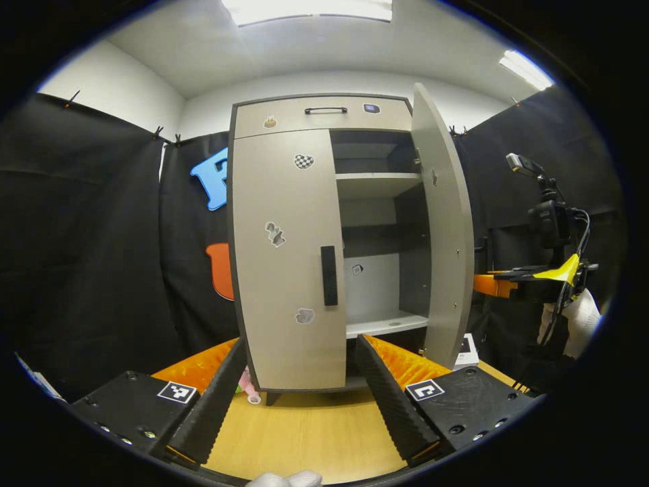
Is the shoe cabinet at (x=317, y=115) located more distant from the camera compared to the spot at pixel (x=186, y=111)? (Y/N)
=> N
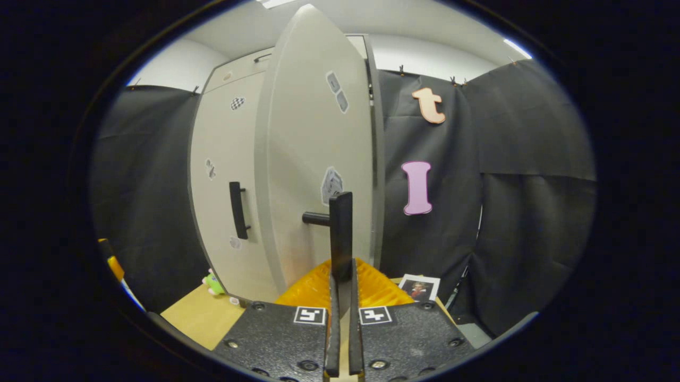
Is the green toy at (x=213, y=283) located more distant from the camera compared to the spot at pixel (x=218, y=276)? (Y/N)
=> Y
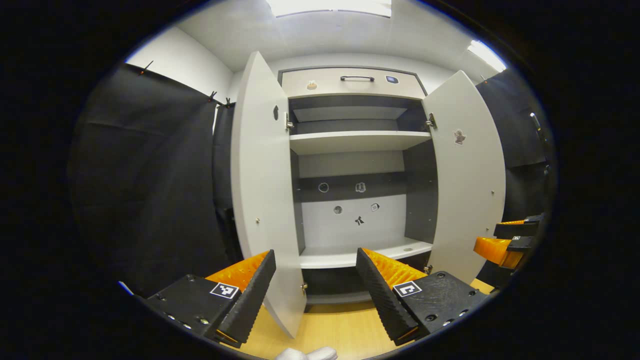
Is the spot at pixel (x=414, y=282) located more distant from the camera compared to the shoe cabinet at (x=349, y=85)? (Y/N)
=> N
